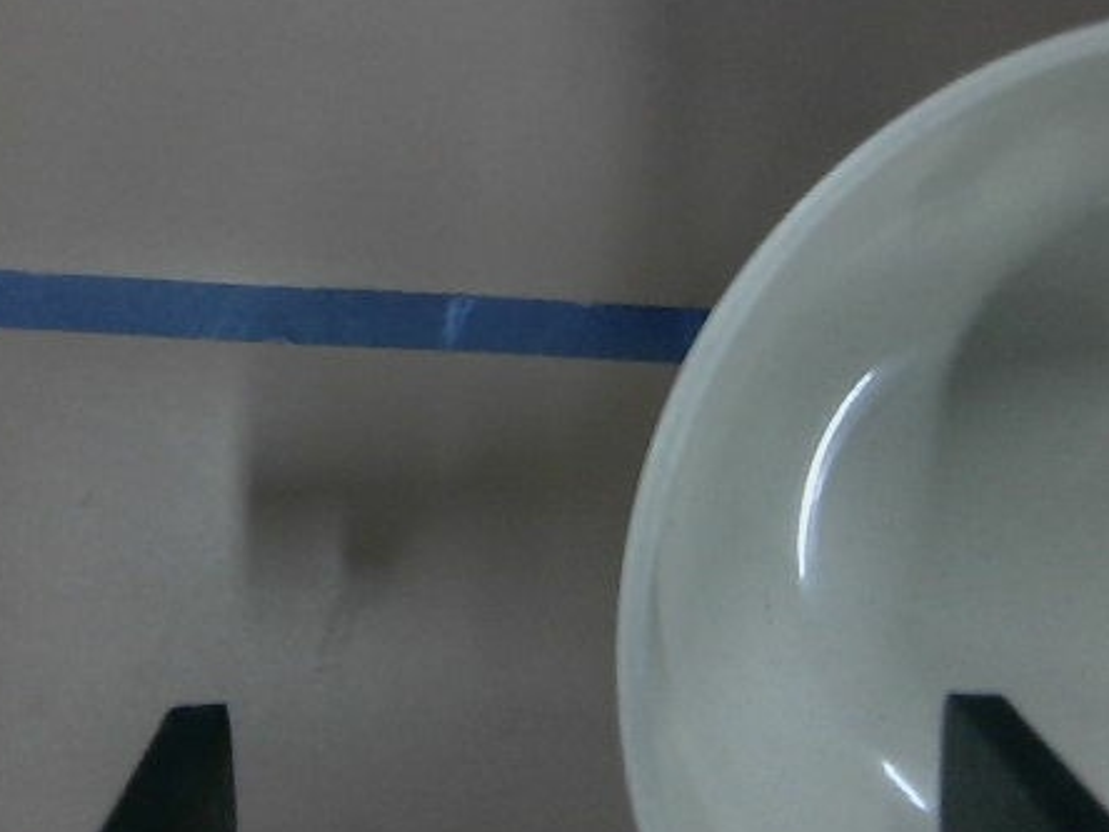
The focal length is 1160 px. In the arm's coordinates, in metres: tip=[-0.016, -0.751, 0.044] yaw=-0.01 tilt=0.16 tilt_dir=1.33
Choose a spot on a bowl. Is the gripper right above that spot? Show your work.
Bowl: at (967, 448)
Where the gripper would land: (554, 651)
Gap right in the picture ≈ 0.069 m
Gap up in the picture ≈ 0.035 m
Picture right, in the arm's axes = (cos(yaw), sin(yaw)) = (cos(-0.01), sin(-0.01)) = (1.000, -0.010)
Picture up, in the arm's axes = (-sin(yaw), cos(yaw)) = (0.010, 1.000)
Move = gap right × picture right + gap up × picture up = 0.069 × (1.000, -0.010) + 0.035 × (0.010, 1.000) = (0.069, 0.034) m
Goal = tip + move = (-0.016, -0.751) + (0.069, 0.034) = (0.053, -0.717) m
Distance to move = √(0.069² + 0.034²) = 0.077 m
Lined up (within 0.02 m)? 0.077 ≥ 0.02, so no
